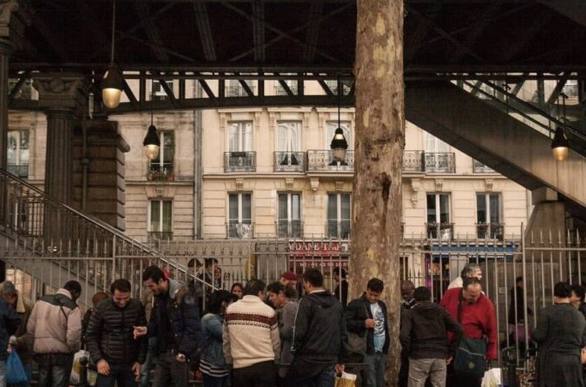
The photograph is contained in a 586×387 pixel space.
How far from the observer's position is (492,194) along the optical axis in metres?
45.1

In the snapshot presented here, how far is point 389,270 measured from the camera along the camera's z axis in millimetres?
10339

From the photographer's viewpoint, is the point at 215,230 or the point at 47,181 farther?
the point at 215,230

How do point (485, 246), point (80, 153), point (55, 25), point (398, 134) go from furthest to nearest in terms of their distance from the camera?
point (80, 153)
point (55, 25)
point (485, 246)
point (398, 134)

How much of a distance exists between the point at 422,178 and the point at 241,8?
2753 centimetres

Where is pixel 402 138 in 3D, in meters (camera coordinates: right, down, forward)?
(1.38, -0.69, 10.41)

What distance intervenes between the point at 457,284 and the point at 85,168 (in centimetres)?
1653

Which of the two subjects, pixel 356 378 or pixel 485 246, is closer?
pixel 356 378

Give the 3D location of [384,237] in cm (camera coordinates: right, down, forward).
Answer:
(114, 54, 1031)

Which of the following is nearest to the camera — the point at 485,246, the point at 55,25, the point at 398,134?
the point at 398,134

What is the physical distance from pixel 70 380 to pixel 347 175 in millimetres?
35631

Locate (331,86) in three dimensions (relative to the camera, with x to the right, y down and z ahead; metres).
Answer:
(2.15, -5.97, 46.29)

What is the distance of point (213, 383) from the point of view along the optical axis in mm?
8842

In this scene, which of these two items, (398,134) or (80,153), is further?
(80,153)

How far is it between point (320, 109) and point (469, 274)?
36466 millimetres

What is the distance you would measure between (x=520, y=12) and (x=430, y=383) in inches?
425

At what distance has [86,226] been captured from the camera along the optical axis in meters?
17.6

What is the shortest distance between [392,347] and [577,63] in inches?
502

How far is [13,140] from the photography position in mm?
44935

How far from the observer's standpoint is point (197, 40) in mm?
20983

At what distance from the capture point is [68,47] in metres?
20.9

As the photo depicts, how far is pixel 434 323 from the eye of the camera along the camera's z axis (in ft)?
29.5

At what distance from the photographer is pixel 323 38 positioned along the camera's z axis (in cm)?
2064
